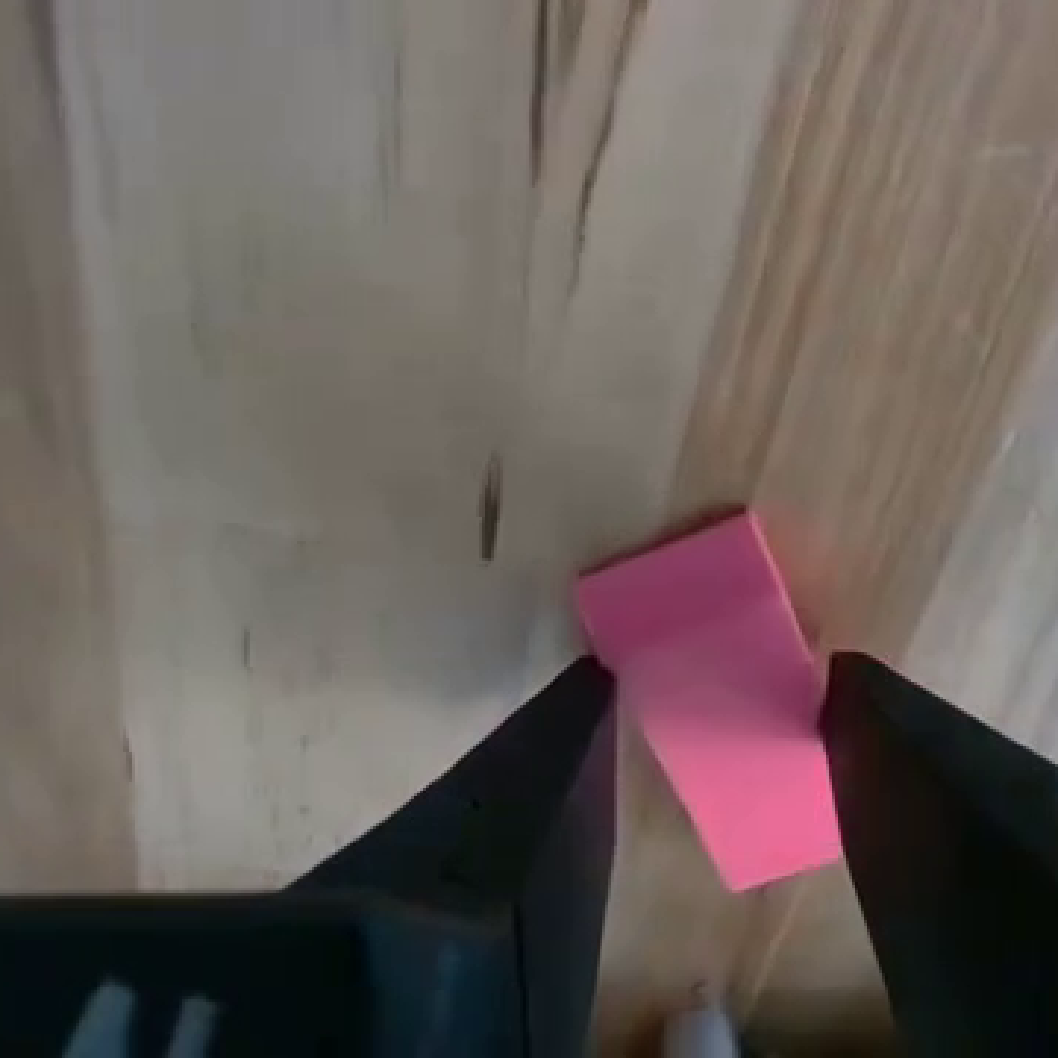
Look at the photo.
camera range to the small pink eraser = 100 mm
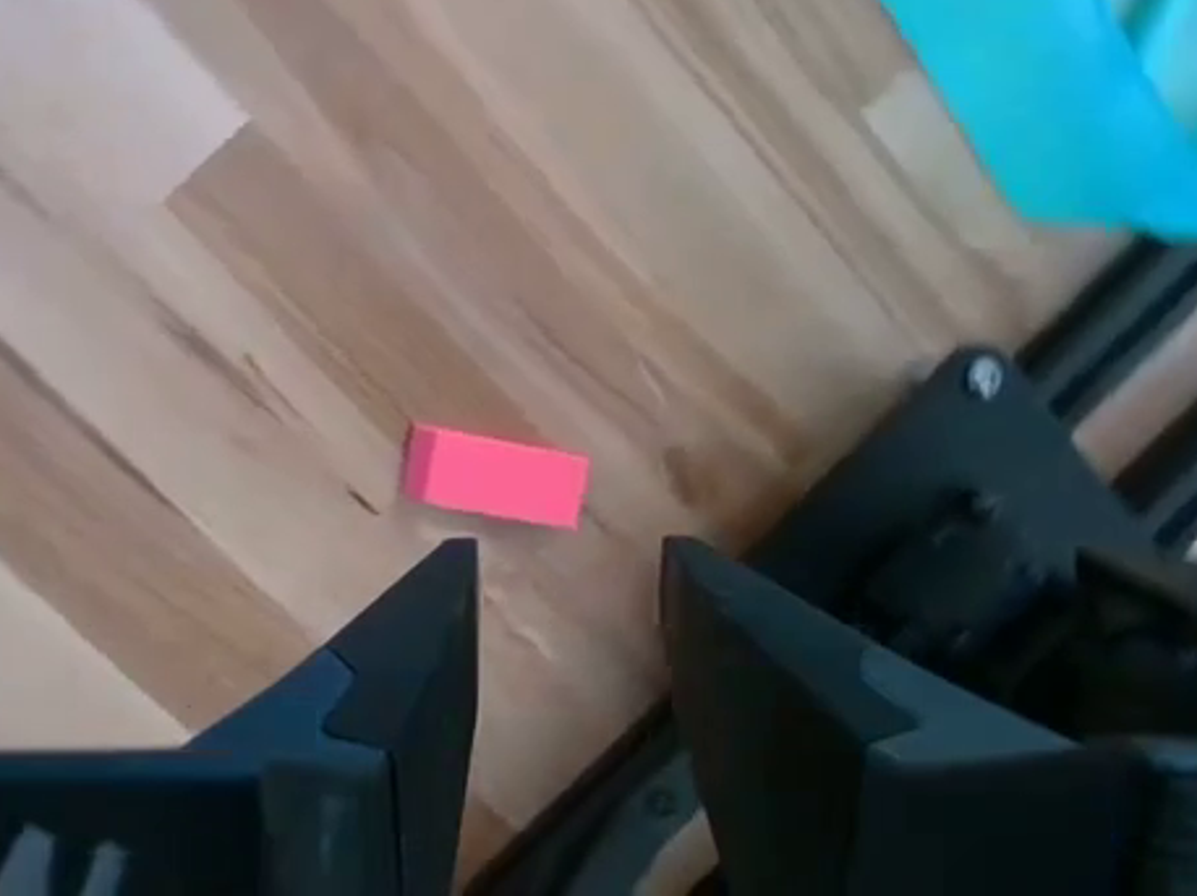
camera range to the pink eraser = 239 mm
